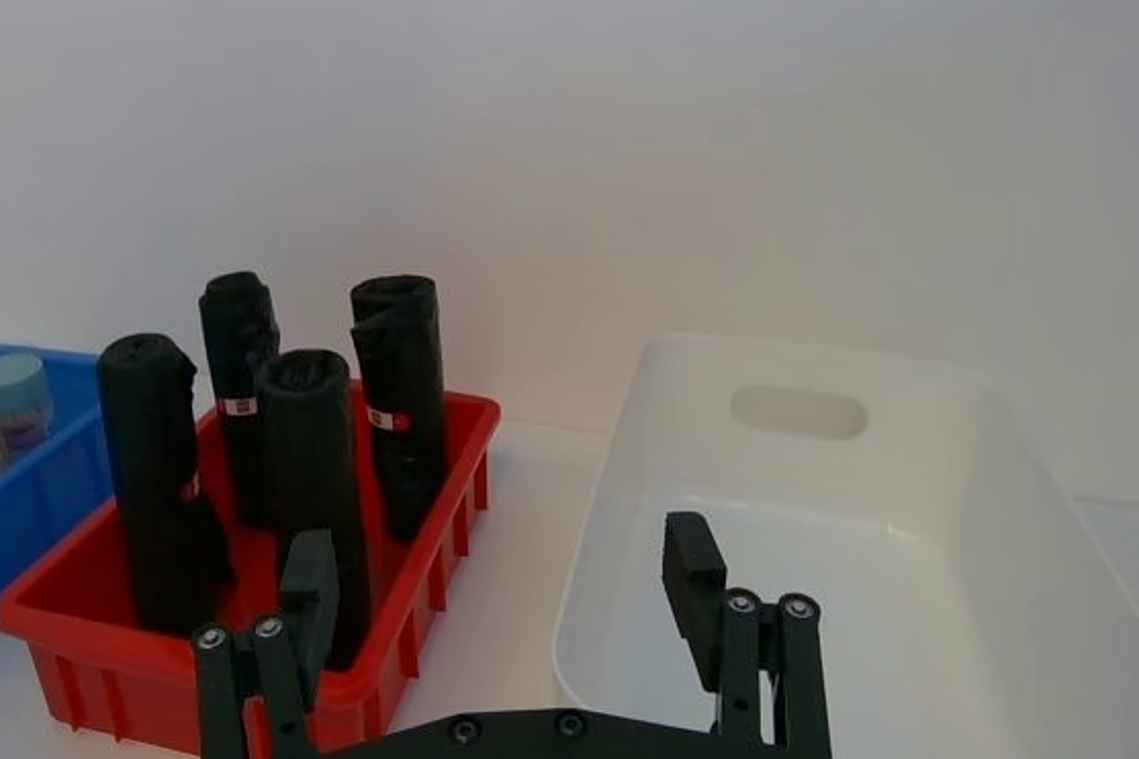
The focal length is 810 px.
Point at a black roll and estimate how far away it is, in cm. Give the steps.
Pixel: (178, 555)
Edge pixels: (116, 492), (197, 479)
Size in pixels = sqrt((197 - 116)^2 + (492 - 479)^2) = 82 px
Real size: about 3.7 cm
Distance from the camera = focal length * real size / size in pixels = 810 * 3.7 / 82 = 36.5 cm
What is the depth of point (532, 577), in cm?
46.5
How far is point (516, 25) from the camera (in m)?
0.517
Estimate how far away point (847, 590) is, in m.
0.442
